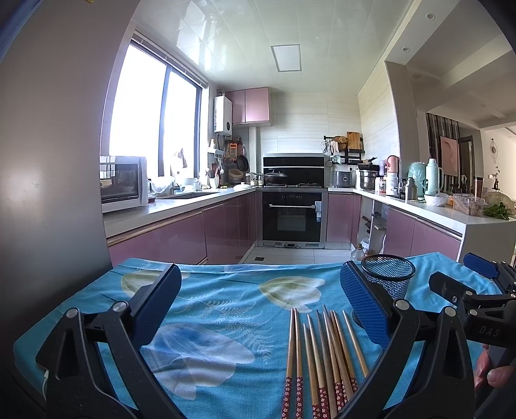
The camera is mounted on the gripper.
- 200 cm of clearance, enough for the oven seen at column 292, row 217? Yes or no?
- yes
